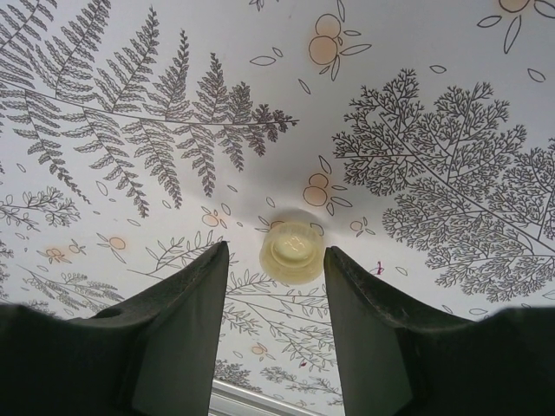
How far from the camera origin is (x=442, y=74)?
12.1 cm

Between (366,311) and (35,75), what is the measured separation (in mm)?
155

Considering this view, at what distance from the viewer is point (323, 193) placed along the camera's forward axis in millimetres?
151

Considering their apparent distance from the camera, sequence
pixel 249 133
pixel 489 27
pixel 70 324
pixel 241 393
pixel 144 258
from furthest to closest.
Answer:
pixel 241 393 > pixel 144 258 > pixel 249 133 > pixel 489 27 > pixel 70 324

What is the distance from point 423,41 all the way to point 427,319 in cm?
9.5

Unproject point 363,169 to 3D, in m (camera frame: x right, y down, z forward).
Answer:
(0.035, -0.016, 0.143)

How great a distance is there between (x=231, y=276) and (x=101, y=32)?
12.5cm

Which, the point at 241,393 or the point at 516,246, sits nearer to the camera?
the point at 516,246

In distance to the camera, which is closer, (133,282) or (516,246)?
(516,246)

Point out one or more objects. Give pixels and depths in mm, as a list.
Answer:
- pale yellow cap (293, 253): 160 mm

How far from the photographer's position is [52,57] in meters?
0.134

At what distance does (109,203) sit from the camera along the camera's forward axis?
0.168 meters

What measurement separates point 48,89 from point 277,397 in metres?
0.230

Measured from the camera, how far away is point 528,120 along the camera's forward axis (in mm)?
125

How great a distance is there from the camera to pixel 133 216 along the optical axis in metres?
0.171

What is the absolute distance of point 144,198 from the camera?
16.4cm

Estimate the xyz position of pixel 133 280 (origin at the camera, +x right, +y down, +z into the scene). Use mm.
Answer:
(-83, 42, 195)

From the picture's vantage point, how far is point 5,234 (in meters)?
0.188
